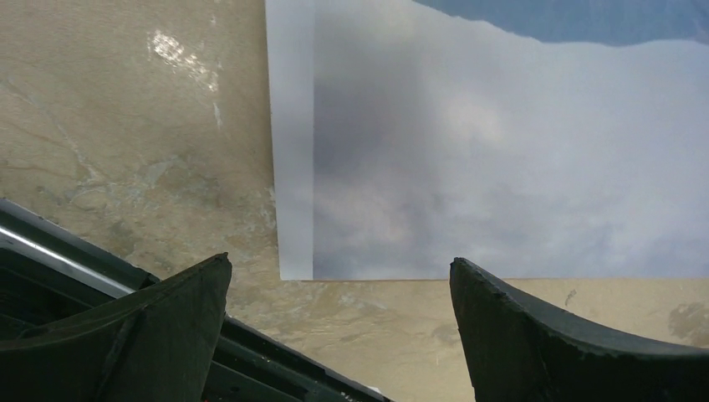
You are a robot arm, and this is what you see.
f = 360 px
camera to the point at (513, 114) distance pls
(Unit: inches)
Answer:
5.8 in.
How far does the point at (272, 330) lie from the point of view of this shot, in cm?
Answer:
20.8 cm.
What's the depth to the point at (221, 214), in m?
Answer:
0.165 m.
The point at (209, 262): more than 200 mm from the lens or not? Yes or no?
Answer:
No.
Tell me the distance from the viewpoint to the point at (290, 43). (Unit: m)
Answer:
0.129 m.
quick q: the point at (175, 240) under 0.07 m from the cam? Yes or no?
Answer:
No.
